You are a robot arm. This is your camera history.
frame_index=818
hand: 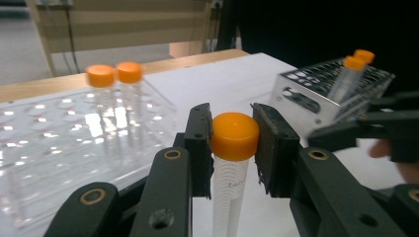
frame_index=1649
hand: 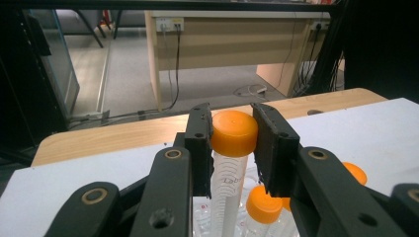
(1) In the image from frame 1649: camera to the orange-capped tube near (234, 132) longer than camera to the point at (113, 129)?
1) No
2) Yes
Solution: 1
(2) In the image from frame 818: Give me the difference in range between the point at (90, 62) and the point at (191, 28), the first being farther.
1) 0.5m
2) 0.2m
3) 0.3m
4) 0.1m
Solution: 3
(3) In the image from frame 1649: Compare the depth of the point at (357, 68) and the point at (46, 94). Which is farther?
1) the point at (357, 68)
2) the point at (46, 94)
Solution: 1
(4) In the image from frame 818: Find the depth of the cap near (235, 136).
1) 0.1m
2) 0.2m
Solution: 1
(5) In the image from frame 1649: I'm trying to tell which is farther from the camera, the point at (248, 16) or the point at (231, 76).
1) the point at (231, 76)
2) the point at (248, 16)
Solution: 1
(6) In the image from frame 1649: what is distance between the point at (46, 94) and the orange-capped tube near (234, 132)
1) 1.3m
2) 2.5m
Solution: 1
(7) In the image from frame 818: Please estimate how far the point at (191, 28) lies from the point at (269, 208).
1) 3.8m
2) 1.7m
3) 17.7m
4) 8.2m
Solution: 2
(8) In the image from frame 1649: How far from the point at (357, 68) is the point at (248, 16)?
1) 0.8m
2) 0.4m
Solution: 1
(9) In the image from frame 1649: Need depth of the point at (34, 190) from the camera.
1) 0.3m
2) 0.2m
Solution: 1
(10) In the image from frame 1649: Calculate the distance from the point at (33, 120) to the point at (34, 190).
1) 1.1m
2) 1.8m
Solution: 1
